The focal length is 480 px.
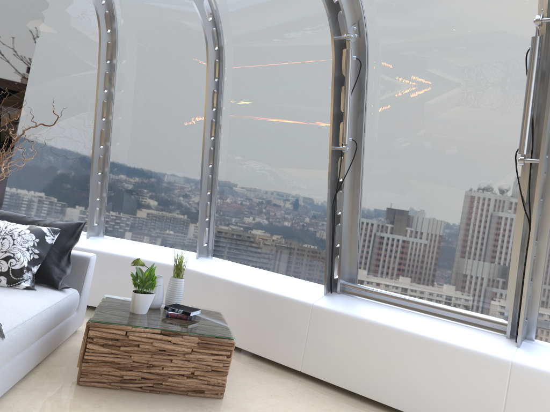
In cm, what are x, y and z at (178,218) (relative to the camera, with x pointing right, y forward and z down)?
(-109, 537, 14)

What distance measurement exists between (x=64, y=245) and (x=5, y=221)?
459 millimetres

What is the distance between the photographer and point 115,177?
5.32m

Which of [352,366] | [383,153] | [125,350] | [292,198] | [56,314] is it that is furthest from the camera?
[292,198]

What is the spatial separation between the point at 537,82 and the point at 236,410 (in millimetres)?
2885

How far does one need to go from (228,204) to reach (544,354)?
3196 mm

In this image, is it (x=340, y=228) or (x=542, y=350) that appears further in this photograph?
(x=340, y=228)

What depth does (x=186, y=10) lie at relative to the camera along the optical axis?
181 inches

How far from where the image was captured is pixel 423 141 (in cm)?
380

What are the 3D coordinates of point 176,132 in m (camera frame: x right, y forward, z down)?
(-1.06, 5.13, -0.80)

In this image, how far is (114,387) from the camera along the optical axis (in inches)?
121

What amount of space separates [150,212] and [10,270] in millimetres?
2094

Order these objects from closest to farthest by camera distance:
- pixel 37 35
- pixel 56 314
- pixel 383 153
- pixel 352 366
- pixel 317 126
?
1. pixel 56 314
2. pixel 352 366
3. pixel 383 153
4. pixel 317 126
5. pixel 37 35

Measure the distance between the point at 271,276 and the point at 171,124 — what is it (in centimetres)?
195

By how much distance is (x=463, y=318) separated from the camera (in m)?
3.65

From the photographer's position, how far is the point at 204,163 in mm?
4924

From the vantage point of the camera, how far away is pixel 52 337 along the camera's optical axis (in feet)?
11.0

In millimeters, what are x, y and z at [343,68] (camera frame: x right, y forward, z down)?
(584, 4064, -1171)

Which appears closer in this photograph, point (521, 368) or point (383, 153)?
point (521, 368)

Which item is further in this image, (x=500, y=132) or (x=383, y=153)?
(x=383, y=153)

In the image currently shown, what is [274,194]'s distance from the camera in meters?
4.76

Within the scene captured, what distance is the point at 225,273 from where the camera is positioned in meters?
4.72

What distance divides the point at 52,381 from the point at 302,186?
8.55 ft
